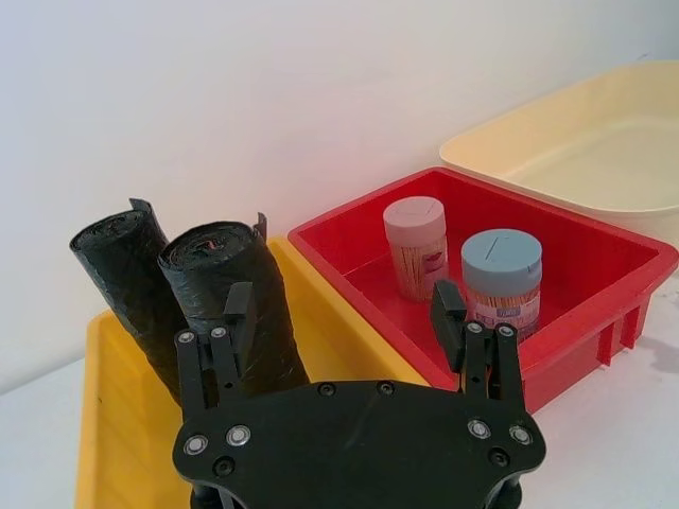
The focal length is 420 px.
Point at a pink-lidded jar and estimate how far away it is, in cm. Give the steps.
Pixel: (415, 249)
Endpoints: (412, 196), (421, 301)
Size in the image = sqrt((421 - 412)^2 + (301 - 196)^2) = 105 px
Physical size ≈ 9.0 cm
Distance from the camera = focal length * physical size / size in the image = 420 * 9.0 / 105 = 36.0 cm
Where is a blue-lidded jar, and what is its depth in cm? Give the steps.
Pixel: (501, 280)
Endpoints: (463, 284), (540, 284)
Size in the image = 540 - 463 = 77 px
Physical size ≈ 4.8 cm
Distance from the camera = focal length * physical size / size in the image = 420 * 4.8 / 77 = 26.2 cm
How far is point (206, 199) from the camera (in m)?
0.424
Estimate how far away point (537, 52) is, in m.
0.538
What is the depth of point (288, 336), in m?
0.220
